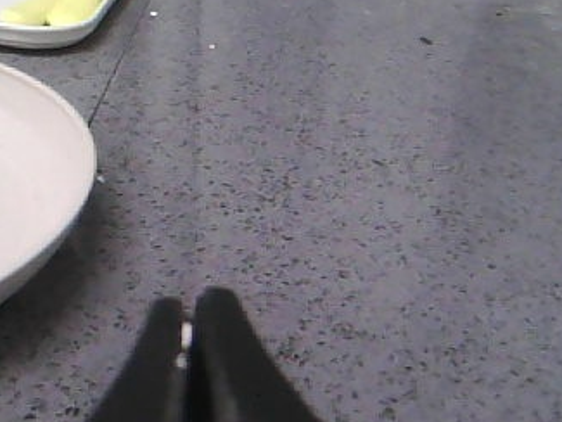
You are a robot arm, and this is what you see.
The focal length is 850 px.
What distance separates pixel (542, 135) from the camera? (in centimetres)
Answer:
41.1 centimetres, roughly.
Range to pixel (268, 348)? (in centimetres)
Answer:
I'd estimate 24.8 centimetres.
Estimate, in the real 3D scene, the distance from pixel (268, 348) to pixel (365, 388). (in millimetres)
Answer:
Approximately 28 millimetres.
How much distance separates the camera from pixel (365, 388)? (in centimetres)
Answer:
24.1 centimetres from the camera.
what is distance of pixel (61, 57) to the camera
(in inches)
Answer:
16.2 inches, roughly.
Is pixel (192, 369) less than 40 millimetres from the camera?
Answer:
No.
